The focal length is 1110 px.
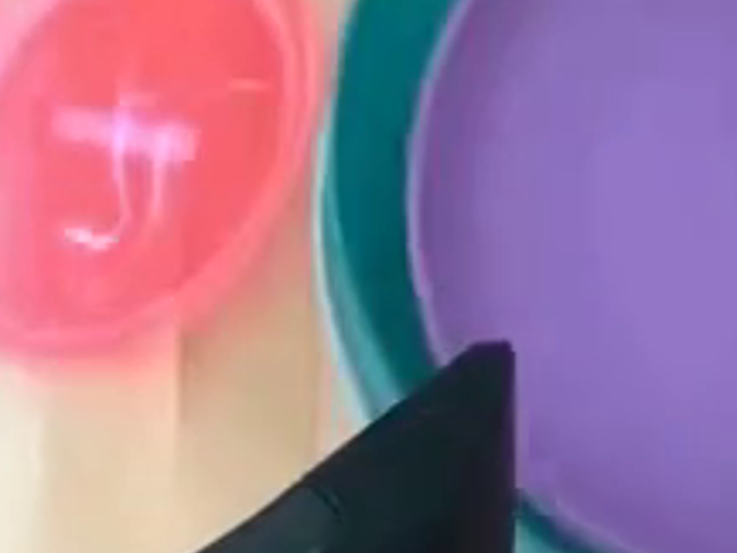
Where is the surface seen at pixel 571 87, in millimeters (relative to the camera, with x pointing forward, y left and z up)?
(271, -51, 47)

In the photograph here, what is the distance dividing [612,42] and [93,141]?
0.190 meters

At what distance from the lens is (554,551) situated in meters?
0.238

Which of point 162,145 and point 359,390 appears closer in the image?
point 359,390

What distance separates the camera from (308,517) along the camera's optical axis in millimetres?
71

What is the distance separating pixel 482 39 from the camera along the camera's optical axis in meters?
0.271

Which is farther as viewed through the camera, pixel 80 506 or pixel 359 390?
pixel 80 506

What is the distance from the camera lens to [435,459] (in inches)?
3.10

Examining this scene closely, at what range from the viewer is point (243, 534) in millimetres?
69

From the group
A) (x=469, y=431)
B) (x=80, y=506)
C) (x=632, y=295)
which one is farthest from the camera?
(x=80, y=506)

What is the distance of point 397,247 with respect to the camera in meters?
0.278

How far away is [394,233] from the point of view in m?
0.279

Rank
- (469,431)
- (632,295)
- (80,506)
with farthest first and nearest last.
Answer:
(80,506) → (632,295) → (469,431)

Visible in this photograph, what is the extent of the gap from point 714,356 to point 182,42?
213 millimetres

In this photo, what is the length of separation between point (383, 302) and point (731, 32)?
10.8cm

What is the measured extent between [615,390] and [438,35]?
0.105m

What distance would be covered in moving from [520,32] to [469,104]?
0.023 m

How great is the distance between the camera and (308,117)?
34.2cm

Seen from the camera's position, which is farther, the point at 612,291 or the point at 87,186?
the point at 87,186

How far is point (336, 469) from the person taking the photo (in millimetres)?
78

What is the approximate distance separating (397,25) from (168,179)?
0.108 meters

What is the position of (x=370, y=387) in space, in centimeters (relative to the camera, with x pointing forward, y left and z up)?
(27.5, -0.1, -2.7)

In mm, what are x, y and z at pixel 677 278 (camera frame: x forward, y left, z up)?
(254, -73, -1)
